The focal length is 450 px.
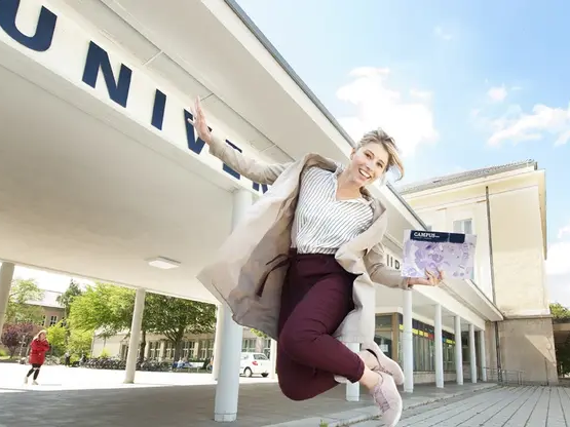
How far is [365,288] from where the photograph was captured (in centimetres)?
213

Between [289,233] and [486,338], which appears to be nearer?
[289,233]

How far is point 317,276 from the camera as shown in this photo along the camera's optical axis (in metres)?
2.18

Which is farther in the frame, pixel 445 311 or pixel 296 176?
pixel 445 311

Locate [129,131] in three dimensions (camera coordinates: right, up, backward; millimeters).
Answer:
(-1853, 976, -5428)

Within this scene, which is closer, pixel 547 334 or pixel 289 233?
pixel 289 233

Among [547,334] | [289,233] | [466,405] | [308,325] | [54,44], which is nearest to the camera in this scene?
[308,325]

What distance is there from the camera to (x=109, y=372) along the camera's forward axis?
3042 cm

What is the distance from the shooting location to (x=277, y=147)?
796 centimetres

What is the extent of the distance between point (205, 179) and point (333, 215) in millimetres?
5051

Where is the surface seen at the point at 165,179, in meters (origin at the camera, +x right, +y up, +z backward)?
(-1.96, 0.57, -7.47)

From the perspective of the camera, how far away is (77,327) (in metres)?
36.2

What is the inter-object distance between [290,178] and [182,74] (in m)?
4.15

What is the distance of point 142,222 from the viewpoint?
9777 millimetres

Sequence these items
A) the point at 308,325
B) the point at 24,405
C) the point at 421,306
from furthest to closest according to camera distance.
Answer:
the point at 421,306 > the point at 24,405 > the point at 308,325

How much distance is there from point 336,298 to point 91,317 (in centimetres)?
3605

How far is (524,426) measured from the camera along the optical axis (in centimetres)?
805

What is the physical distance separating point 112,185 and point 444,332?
25.2m

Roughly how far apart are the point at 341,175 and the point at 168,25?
3733 millimetres

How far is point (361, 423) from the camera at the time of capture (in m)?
7.30

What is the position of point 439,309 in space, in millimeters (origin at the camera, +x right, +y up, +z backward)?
(6431, -4008, -18963)

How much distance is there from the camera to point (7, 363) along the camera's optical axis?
37869mm

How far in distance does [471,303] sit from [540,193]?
622 inches
